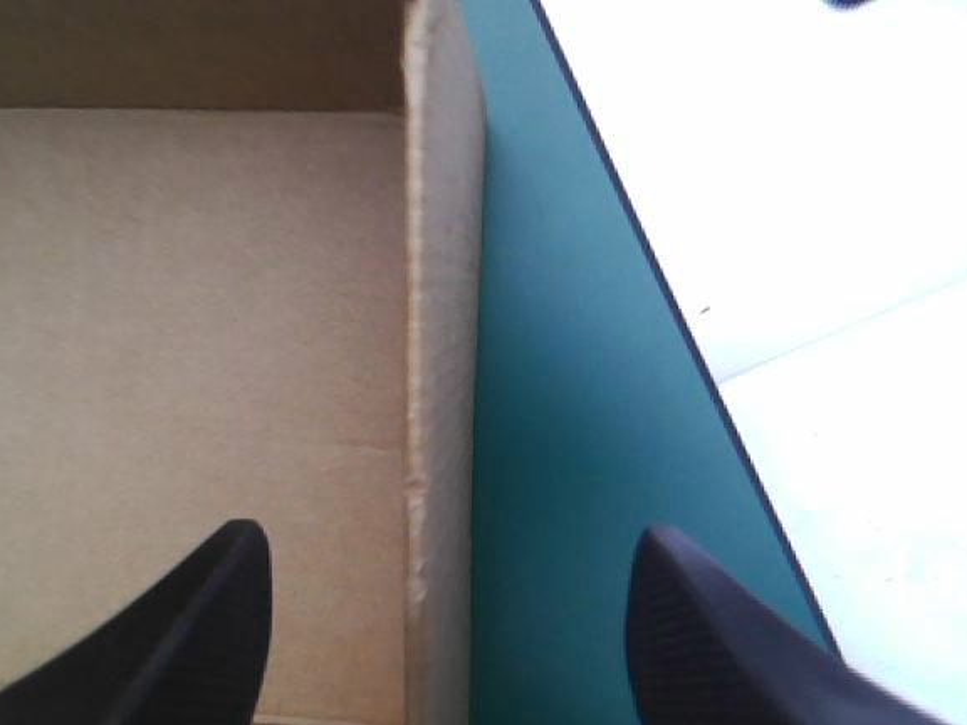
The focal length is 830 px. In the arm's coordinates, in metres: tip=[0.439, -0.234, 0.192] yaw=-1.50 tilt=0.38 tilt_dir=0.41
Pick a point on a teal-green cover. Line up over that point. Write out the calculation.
Teal-green cover: at (576, 422)
Where the gripper would land: (495, 476)
Gap right in the picture ≈ 0.022 m
Gap up in the picture ≈ 0.016 m
Picture right, in the arm's axes = (cos(yaw), sin(yaw)) = (cos(-1.50), sin(-1.50)) = (0.071, -0.997)
Picture up, in the arm's axes = (-sin(yaw), cos(yaw)) = (0.997, 0.071)
Move = gap right · picture right + gap up · picture up = 0.022 · (0.071, -0.997) + 0.016 · (0.997, 0.071) = (0.018, -0.021) m
Goal = tip + move = (0.439, -0.234) + (0.018, -0.021) = (0.457, -0.255) m
Distance to move = √(0.018² + (-0.021)²) = 0.028 m
Lined up before the move (within 0.02 m)? 0.028 ≥ 0.02, so no
